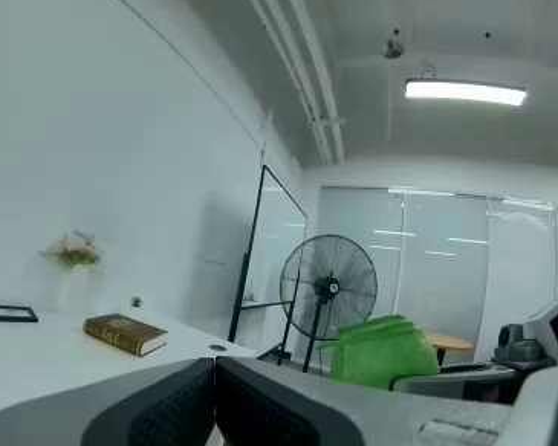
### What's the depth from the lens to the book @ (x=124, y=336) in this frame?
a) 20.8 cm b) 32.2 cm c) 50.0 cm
c

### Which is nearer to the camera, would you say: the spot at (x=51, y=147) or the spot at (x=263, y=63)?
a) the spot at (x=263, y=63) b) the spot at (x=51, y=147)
b

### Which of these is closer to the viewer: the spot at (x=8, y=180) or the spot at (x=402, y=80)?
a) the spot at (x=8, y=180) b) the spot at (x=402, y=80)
a

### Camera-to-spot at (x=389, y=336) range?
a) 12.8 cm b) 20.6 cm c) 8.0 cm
b

